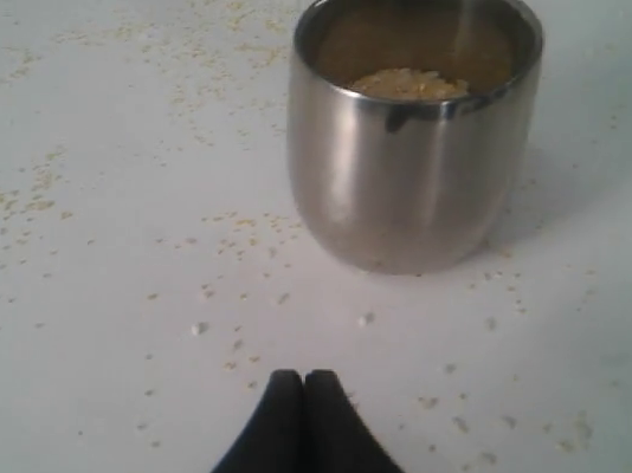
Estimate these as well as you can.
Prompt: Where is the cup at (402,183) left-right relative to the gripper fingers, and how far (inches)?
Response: right: 1.1 inches

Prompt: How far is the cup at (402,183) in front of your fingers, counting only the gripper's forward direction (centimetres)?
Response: approx. 5.3 centimetres

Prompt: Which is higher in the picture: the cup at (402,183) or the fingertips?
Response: the cup at (402,183)

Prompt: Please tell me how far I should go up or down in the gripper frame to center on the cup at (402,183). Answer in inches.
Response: up: 1.4 inches

